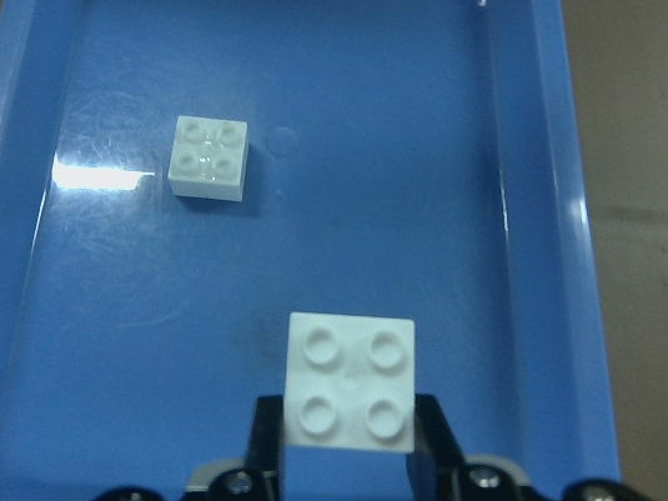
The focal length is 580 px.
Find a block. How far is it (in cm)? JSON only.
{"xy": [347, 397], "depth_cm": 14.0}
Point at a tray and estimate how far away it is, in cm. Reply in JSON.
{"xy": [104, 340], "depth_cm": 24.8}
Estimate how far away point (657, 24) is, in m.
0.333
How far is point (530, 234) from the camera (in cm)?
26.2
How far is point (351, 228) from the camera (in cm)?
27.1
